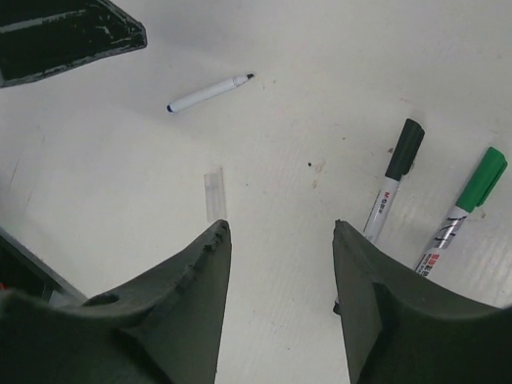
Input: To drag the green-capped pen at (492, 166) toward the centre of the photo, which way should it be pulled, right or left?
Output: left
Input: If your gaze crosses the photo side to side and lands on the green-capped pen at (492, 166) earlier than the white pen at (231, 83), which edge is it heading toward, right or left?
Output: left
